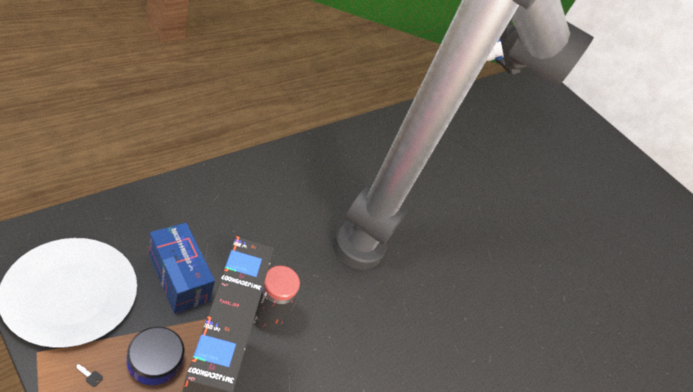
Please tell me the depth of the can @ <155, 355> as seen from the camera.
Roughly 82.6 cm.
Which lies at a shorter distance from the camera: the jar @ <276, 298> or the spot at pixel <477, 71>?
The spot at pixel <477, 71>.
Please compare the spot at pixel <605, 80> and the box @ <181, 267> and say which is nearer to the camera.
The box @ <181, 267>.
